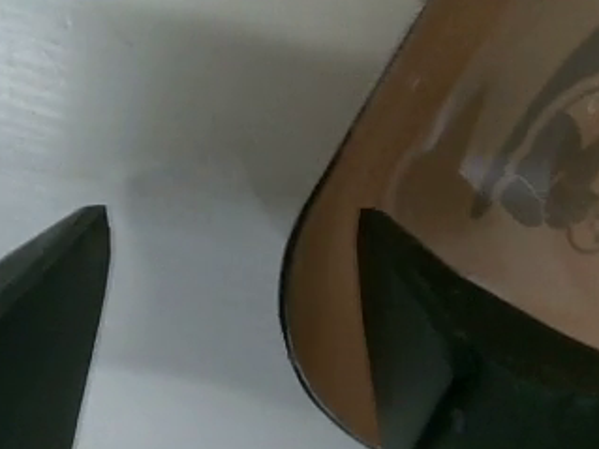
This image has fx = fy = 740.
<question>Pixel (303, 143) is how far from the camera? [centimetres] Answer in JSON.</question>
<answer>{"estimate_cm": 15.8}</answer>
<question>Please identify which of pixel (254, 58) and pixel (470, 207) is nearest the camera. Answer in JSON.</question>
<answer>{"estimate": "pixel (254, 58)"}</answer>
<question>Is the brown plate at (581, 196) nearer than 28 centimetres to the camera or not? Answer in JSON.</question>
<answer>{"estimate": true}</answer>
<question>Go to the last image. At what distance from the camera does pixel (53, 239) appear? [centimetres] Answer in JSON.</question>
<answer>{"estimate_cm": 12.1}</answer>
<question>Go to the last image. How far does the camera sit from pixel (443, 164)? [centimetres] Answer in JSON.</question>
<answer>{"estimate_cm": 16.3}</answer>
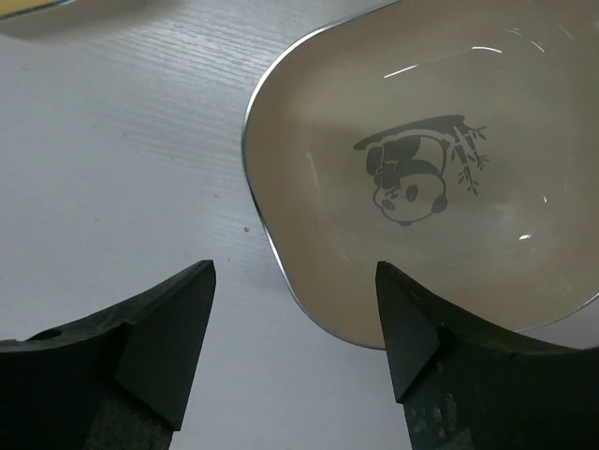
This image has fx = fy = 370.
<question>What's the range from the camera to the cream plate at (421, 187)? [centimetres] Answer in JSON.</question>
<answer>{"estimate_cm": 17.7}</answer>
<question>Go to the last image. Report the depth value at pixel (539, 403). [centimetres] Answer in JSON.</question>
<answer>{"estimate_cm": 4.8}</answer>
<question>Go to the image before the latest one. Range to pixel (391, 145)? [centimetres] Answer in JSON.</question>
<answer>{"estimate_cm": 16.0}</answer>
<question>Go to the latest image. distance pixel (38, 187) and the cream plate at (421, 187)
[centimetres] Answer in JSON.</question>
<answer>{"estimate_cm": 20.7}</answer>
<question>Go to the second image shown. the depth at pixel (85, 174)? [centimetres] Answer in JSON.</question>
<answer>{"estimate_cm": 19.6}</answer>
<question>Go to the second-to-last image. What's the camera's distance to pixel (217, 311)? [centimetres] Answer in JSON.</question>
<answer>{"estimate_cm": 18.0}</answer>
